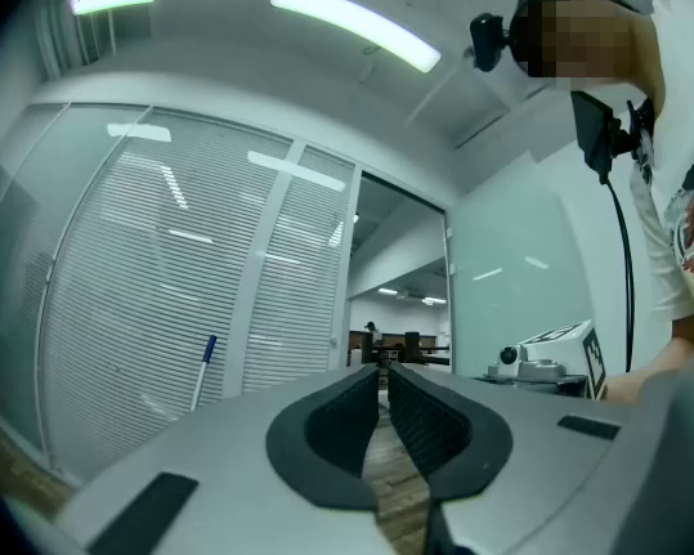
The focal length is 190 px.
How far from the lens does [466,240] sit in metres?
1.415

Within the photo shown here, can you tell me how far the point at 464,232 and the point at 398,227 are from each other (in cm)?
179.4

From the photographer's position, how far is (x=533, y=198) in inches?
33.86

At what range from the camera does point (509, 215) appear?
3.429ft

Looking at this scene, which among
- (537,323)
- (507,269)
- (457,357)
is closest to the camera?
(537,323)

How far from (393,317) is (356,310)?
0.880m

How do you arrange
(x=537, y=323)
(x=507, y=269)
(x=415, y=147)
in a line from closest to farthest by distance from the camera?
(x=537, y=323)
(x=507, y=269)
(x=415, y=147)

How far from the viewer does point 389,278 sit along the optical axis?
3223 mm

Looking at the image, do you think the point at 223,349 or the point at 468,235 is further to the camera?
the point at 468,235

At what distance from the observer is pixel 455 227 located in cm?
155.8

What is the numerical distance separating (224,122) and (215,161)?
15.51 inches

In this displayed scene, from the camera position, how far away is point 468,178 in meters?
2.040

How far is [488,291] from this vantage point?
1.173 m

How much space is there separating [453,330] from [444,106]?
8.767ft

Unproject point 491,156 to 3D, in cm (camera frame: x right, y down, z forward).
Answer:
(171.1, -147.5, 170.0)

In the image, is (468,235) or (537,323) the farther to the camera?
(468,235)

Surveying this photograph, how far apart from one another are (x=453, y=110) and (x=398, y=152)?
1.255 m

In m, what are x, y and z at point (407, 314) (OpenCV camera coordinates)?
(1.385, 0.882, 4.312)

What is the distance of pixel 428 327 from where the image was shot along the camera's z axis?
4.095m

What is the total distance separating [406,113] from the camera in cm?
193.6

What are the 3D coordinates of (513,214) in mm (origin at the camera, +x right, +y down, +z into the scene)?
(1147, -435, 1016)

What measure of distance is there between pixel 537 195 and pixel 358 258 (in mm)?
3853

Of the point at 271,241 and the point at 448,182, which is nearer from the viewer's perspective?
the point at 271,241
